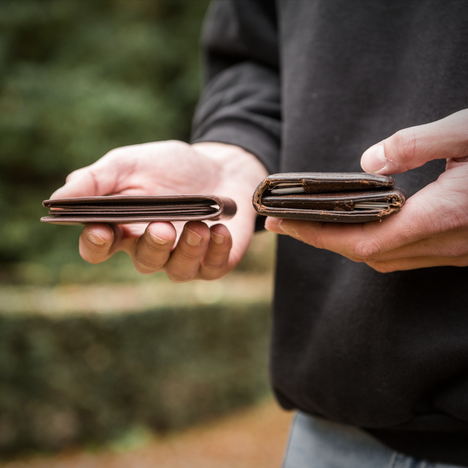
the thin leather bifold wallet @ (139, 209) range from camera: 32.5 centimeters
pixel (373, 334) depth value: 34.7 centimeters
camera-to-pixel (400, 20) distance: 35.2 centimeters
